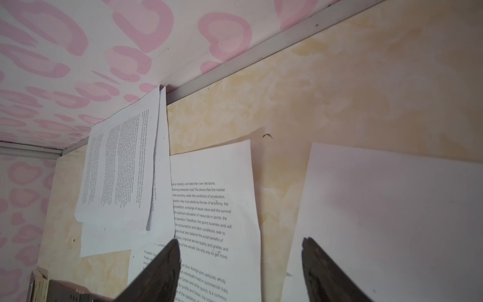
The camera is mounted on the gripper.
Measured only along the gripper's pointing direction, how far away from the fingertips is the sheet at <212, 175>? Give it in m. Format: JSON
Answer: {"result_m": 0.092}
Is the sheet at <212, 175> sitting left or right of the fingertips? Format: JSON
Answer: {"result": "left"}
